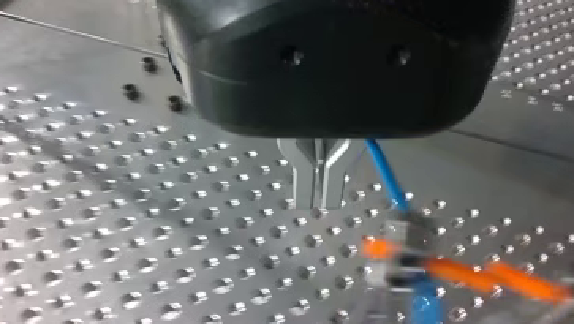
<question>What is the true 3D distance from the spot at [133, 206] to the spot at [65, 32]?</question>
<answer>16.8 cm</answer>
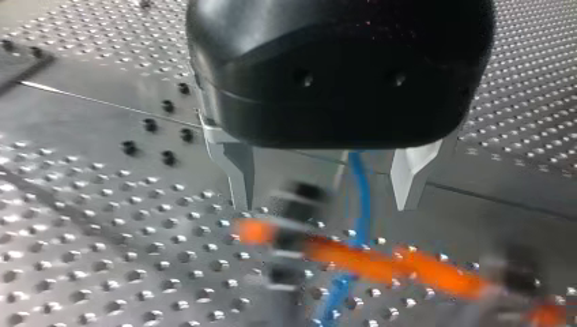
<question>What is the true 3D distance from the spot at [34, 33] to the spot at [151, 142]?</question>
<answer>21.6 cm</answer>
